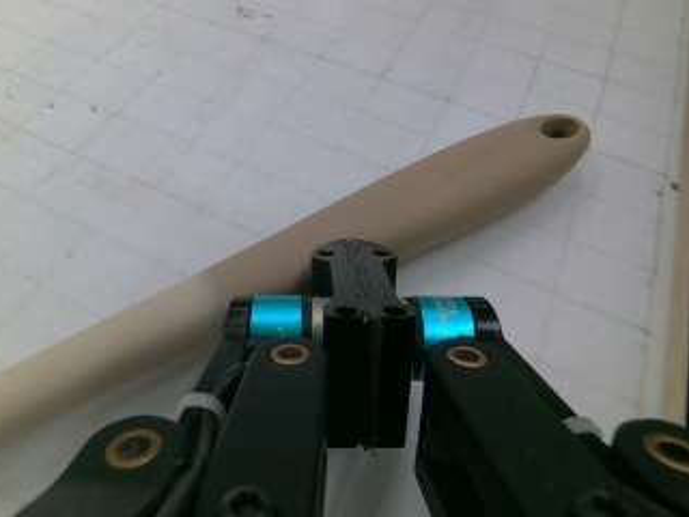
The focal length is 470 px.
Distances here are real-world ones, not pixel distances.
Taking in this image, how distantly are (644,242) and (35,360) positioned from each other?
156mm

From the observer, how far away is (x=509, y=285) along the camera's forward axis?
0.417 feet

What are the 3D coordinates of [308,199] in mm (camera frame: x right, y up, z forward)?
(-11, 17, 136)

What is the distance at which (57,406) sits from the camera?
3.35 inches

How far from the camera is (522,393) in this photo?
63 mm

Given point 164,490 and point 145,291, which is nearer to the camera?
point 164,490

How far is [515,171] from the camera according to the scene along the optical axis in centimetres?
12.3

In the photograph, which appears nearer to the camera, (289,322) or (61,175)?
(289,322)

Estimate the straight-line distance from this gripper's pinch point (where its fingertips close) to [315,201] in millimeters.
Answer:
33

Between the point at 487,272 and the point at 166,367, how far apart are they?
8.5 centimetres

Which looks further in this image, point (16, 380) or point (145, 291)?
point (145, 291)

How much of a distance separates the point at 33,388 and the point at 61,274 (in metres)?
0.041

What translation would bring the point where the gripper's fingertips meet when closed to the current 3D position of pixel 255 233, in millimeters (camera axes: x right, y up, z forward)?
(-24, 14, 14)

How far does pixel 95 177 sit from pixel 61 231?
0.020 metres

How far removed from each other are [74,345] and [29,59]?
5.05 inches

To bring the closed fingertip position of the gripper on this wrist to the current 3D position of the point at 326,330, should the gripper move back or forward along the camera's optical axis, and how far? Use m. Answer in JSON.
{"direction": "back", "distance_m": 0.042}

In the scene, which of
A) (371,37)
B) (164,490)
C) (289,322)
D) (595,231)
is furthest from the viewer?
(371,37)

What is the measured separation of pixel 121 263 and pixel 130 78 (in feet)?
0.251

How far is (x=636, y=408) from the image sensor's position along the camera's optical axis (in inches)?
4.46

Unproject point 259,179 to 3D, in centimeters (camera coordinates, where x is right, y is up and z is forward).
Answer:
(-2.6, 2.3, 13.8)

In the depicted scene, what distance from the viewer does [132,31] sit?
0.171 metres

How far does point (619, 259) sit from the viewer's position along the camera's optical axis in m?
0.135

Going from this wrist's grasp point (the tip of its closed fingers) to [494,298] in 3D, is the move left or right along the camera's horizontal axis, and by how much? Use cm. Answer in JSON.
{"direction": "right", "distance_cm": 3.9}

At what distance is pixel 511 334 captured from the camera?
120 mm

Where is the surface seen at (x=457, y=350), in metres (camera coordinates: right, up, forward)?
(0.017, -0.014, 0.071)

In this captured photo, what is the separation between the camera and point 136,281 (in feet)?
0.383

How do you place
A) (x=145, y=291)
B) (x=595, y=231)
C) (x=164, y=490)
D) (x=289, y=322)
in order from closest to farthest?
(x=164, y=490) → (x=289, y=322) → (x=145, y=291) → (x=595, y=231)
